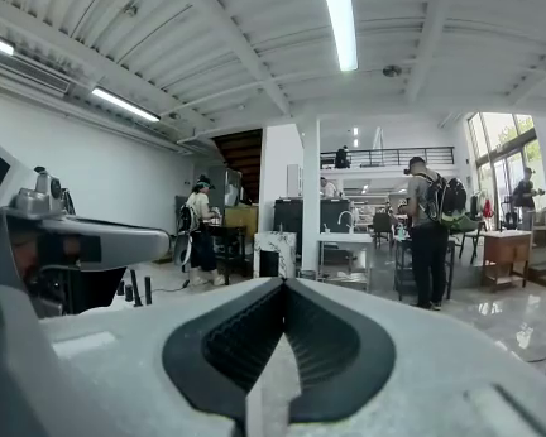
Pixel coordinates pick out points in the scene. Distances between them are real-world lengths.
The spot at (151, 101) and the spot at (257, 138) are seven feet apart.
The distance between the lens and the spot at (138, 68) is six feet.
Seen from the camera, the spot at (343, 244) lies at a depth of eight feet.
Comparing how far the spot at (113, 190) and the spot at (153, 201) are from the camera, the nearer is the spot at (113, 190).
